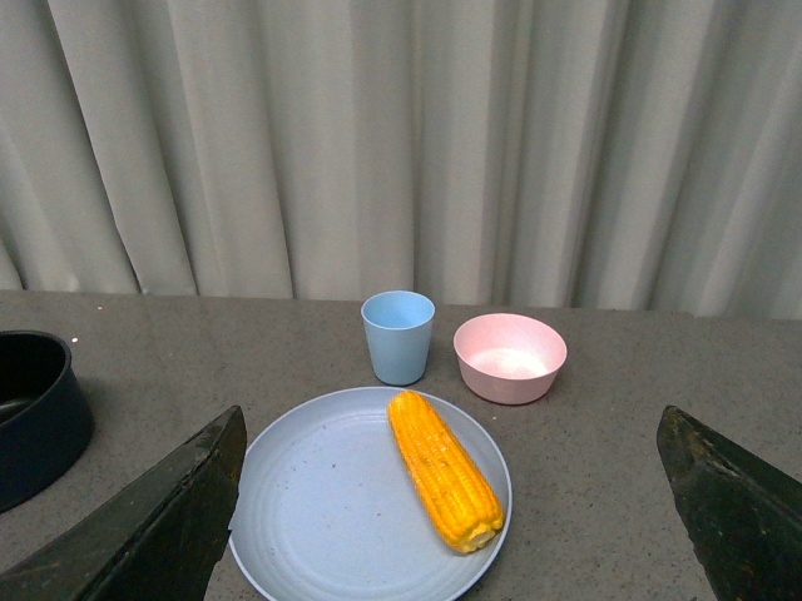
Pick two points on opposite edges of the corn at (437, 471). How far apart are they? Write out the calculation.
Actual span: about 4.8 cm
Edges: (415, 483), (469, 456)
Span in the image = sqrt((469 - 415)^2 + (483 - 456)^2) = 60 px
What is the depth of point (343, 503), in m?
0.412
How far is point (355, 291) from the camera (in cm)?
70.5
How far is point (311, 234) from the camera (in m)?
0.670
